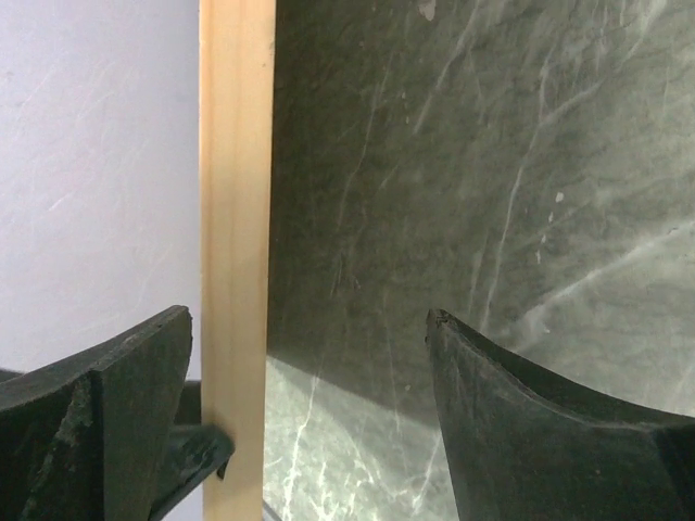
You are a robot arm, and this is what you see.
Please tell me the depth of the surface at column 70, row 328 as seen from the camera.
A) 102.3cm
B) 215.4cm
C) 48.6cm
C
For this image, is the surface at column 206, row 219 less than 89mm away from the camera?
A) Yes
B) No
B
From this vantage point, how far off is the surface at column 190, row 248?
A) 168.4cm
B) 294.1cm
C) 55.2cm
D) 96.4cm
C
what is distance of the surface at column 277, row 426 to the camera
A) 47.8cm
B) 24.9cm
A
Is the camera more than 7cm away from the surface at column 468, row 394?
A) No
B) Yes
B
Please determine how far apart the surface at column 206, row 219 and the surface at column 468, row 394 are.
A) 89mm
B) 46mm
A
